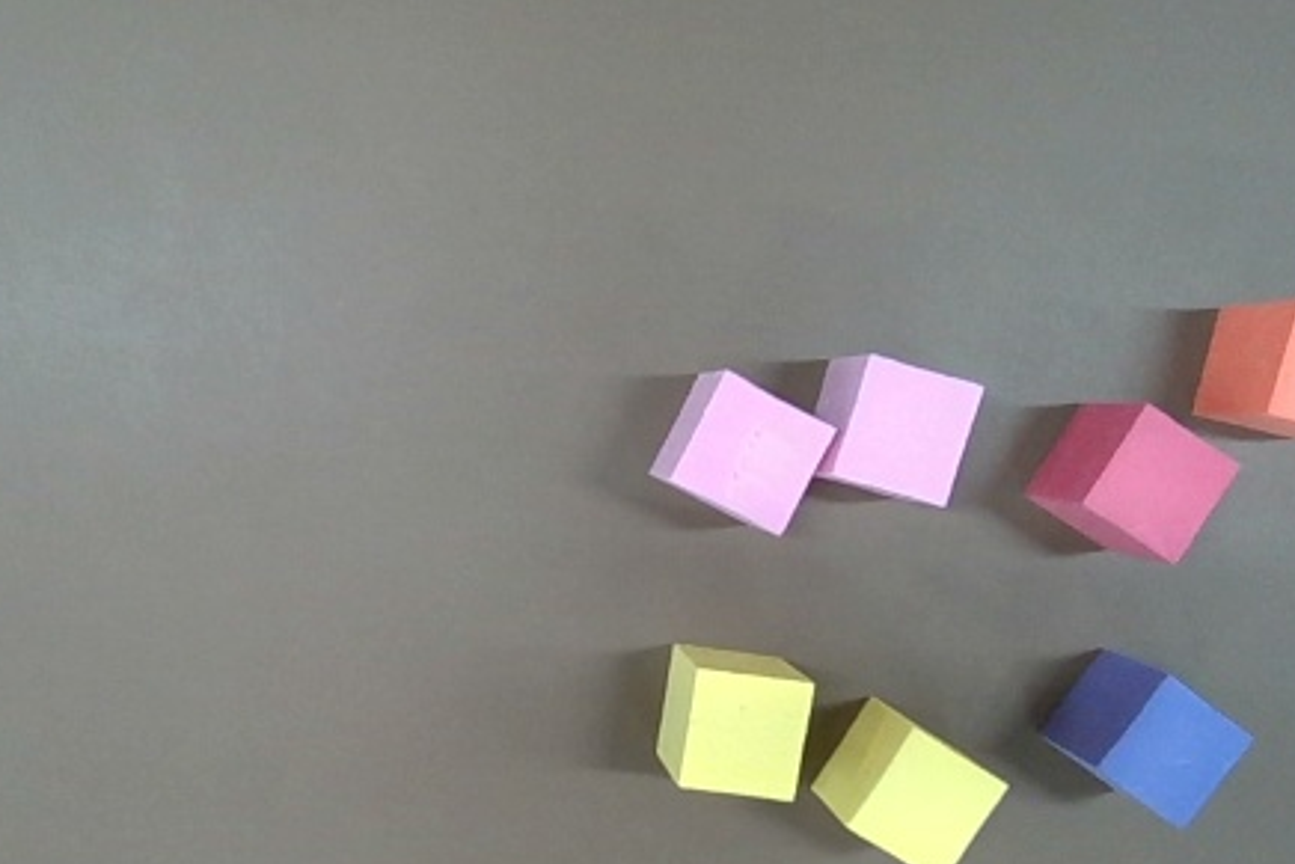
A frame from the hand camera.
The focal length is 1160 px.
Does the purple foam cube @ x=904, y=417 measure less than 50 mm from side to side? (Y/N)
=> N
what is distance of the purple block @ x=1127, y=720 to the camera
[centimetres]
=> 59.0 cm
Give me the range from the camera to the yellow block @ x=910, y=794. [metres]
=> 0.584 m
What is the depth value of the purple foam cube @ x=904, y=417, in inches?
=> 22.2 in
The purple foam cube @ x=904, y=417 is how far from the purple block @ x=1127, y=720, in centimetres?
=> 20.0 cm
